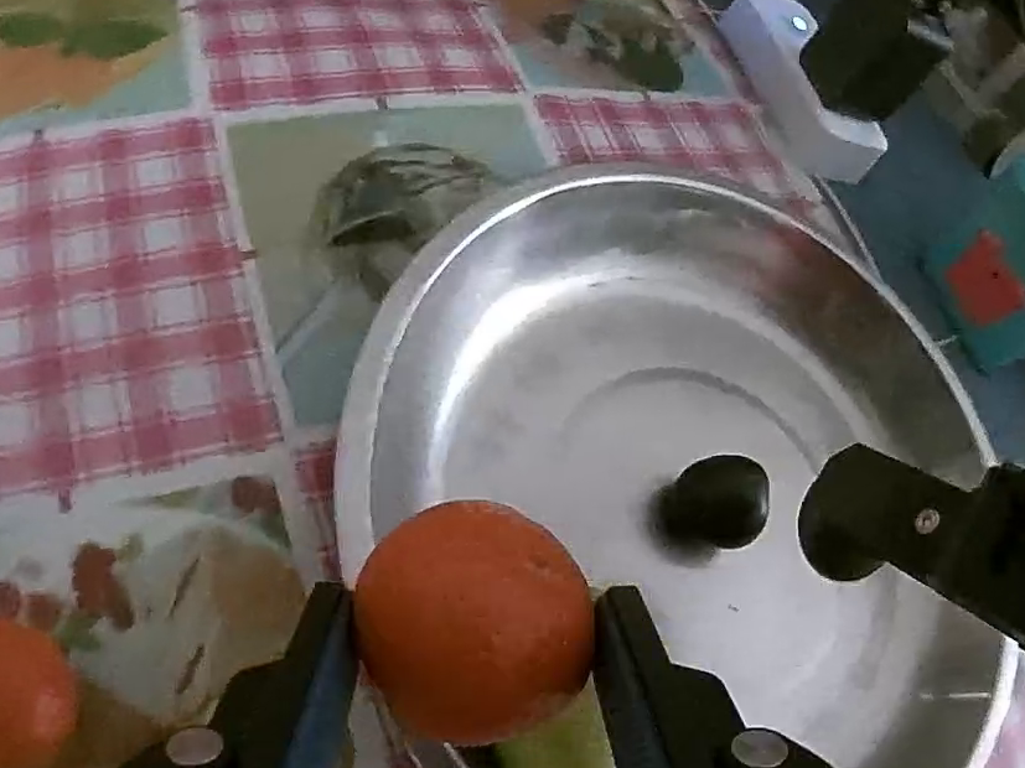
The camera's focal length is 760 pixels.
How far back from the lens is the small orange fruit seen at column 470, row 612? Answer in a sentence.
=> The depth is 4.2 inches.
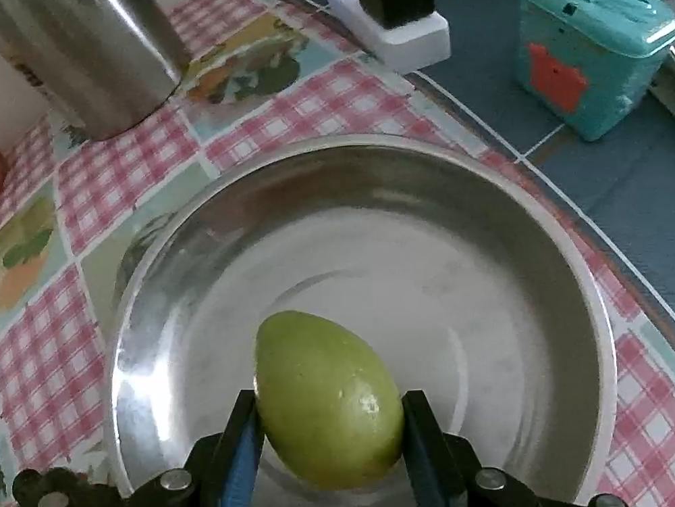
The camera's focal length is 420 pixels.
How far back from the lens is the steel plate? Answer in a sentence.
=> The depth is 8.1 inches.
